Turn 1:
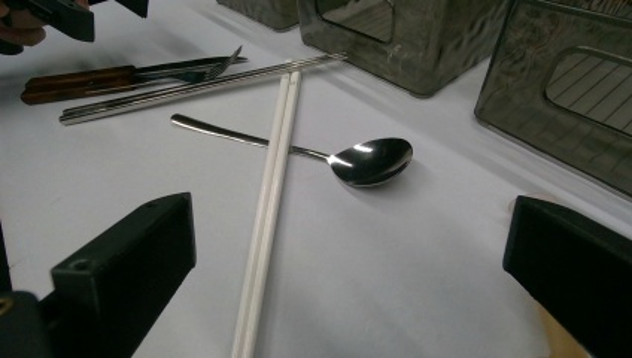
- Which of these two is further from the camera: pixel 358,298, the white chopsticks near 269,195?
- The white chopsticks near 269,195.
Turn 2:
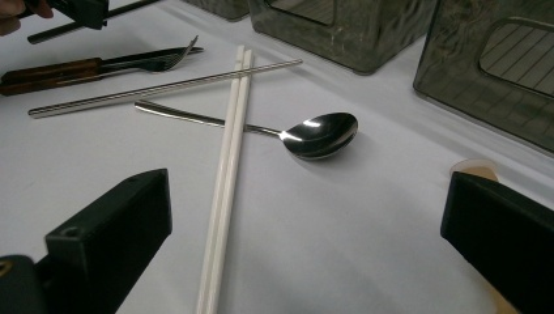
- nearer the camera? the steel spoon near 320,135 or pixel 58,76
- The steel spoon near 320,135.
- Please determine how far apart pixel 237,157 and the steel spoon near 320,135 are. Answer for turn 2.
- 5.6 cm.
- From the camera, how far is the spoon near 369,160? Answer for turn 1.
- 18.0 cm.
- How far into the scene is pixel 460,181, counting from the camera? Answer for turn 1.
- 18.1 cm.
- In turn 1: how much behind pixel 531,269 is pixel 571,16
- 6.5 cm.
